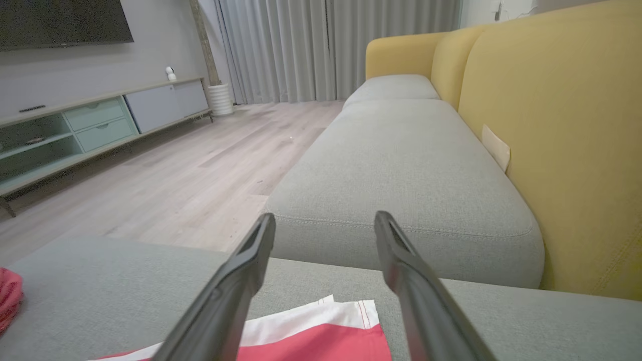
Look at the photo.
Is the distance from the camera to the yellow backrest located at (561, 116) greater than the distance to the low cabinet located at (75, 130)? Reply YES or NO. NO.
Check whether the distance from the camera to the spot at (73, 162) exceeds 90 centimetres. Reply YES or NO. YES.
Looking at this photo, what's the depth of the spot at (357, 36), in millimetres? Looks like 3067 millimetres.
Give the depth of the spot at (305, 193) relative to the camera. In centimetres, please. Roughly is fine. 54 centimetres.
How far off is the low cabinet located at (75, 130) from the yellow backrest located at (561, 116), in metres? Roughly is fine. Straight line: 2.44 metres.
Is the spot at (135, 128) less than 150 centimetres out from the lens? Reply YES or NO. NO.
